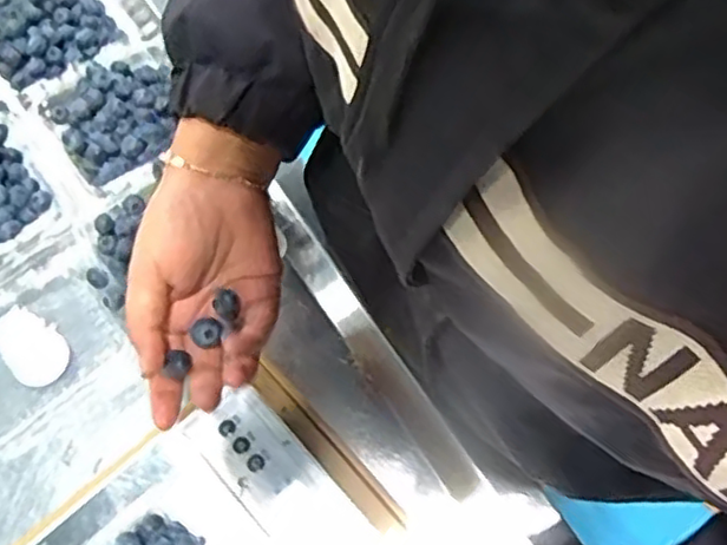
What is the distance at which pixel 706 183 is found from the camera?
0.491 feet

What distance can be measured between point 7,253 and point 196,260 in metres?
0.236

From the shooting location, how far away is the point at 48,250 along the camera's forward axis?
557 millimetres

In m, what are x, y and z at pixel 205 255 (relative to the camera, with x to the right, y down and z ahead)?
(-0.083, -0.009, 0.388)

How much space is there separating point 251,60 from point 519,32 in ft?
0.754

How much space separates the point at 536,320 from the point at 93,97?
471 mm

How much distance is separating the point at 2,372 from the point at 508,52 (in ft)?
1.588

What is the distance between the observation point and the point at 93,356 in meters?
0.538

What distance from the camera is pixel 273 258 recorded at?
40.6cm

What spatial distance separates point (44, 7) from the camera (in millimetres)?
612

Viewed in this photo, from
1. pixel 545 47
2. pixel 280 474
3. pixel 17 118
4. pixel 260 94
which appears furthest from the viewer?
pixel 17 118

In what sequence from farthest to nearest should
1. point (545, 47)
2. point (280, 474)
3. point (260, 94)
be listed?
point (280, 474) → point (260, 94) → point (545, 47)

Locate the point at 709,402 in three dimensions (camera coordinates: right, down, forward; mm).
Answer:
(88, 33, 183)

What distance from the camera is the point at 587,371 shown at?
0.208 meters

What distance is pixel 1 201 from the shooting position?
0.536 metres

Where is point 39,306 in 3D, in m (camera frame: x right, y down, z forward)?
(-0.238, 0.024, 0.546)

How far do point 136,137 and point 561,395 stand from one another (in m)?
0.436

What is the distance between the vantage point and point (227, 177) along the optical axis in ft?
1.255

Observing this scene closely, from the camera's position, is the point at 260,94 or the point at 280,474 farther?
the point at 280,474

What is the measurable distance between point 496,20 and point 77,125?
49.2cm

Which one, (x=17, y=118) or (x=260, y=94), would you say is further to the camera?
(x=17, y=118)

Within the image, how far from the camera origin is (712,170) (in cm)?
14.7
